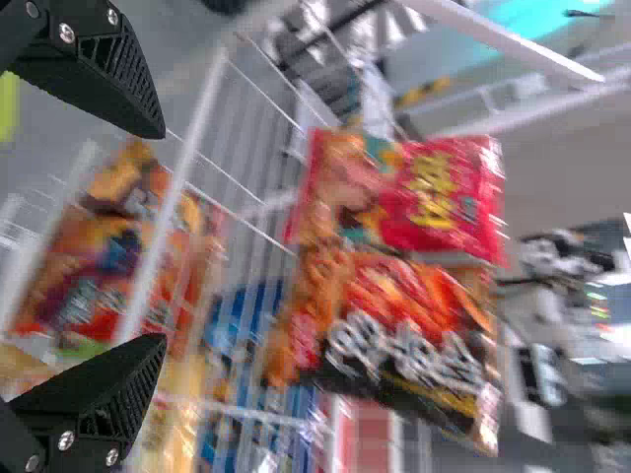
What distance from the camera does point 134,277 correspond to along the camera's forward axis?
17.36 inches

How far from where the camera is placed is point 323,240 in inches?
16.50

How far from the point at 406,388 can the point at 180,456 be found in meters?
0.210

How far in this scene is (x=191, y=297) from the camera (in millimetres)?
455

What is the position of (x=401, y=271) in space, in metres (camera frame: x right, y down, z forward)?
(0.078, 0.035, 0.369)

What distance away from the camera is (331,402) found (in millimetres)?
418

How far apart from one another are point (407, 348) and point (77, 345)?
34.9 centimetres

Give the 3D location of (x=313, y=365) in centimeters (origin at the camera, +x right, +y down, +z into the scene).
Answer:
(-0.6, 11.2, 33.1)

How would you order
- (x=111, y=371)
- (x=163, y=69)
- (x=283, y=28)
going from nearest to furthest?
(x=111, y=371) → (x=163, y=69) → (x=283, y=28)

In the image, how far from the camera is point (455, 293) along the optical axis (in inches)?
14.27

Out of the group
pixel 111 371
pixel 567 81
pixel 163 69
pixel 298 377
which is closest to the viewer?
pixel 111 371

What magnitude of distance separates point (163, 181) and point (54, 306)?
19.6 centimetres

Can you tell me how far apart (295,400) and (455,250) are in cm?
22.9

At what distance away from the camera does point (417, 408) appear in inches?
12.66

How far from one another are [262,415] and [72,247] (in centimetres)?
31.4

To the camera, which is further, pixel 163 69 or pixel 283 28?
pixel 283 28

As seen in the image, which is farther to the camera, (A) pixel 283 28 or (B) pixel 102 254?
(A) pixel 283 28

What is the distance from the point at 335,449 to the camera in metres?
0.392

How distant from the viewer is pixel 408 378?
325 mm

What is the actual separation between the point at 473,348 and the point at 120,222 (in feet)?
1.385

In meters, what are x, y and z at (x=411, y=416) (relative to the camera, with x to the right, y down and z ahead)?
(0.078, 0.155, 0.327)

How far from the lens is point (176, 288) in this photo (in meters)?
0.449
